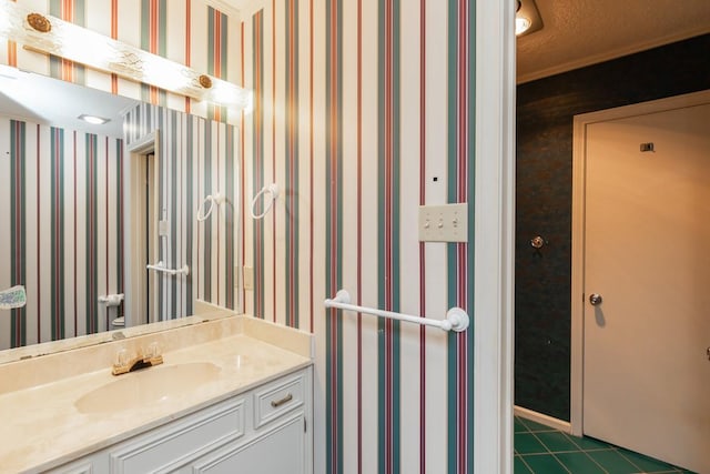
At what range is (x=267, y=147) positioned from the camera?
5.23 feet

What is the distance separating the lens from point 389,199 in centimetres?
118

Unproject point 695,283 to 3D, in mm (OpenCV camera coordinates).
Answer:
(1835, 251, 1902)

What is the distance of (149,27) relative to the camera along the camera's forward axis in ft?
4.52

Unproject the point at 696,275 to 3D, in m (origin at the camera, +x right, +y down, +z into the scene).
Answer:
(1.84, 0.21, 1.90)

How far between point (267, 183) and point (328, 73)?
0.54 meters

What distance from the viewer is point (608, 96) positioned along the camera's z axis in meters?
2.12

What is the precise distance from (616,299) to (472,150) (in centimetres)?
180

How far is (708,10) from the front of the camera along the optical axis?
5.63 feet

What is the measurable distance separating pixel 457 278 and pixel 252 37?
1.45 meters

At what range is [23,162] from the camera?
1.14 meters

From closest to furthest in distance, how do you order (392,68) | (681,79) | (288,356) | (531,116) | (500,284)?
(500,284)
(392,68)
(288,356)
(681,79)
(531,116)

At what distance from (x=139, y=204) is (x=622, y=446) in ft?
9.74

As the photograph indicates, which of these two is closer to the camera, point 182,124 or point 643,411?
point 182,124

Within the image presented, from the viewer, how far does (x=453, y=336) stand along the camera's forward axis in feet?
3.42

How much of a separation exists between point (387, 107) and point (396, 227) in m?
0.40

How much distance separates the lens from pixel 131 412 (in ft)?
3.21

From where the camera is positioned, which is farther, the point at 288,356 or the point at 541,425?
the point at 541,425

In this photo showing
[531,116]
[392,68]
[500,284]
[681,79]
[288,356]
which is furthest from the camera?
[531,116]

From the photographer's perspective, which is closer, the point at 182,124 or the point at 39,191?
the point at 39,191

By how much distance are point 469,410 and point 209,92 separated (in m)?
1.58

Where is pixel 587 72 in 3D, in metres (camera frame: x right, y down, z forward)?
(1.44, -1.02, 2.19)

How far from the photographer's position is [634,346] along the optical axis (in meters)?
2.08
